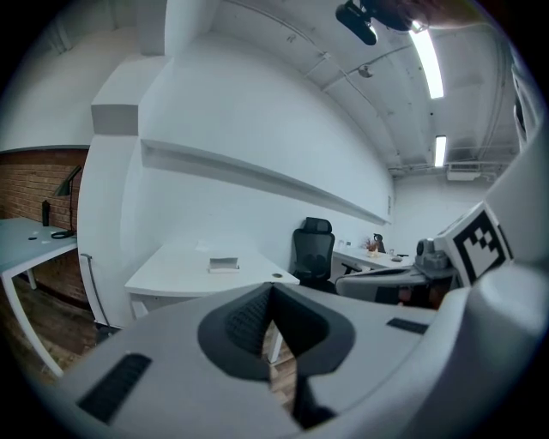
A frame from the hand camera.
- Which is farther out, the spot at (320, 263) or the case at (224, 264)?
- The spot at (320, 263)
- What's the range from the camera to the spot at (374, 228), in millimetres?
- 2745 mm
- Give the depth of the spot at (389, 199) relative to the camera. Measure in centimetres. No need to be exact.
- 309 cm
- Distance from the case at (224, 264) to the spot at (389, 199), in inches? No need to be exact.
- 177 in
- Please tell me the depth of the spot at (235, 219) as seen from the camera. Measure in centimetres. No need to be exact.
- 105 cm
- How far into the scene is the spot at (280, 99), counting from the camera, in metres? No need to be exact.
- 1.03 m
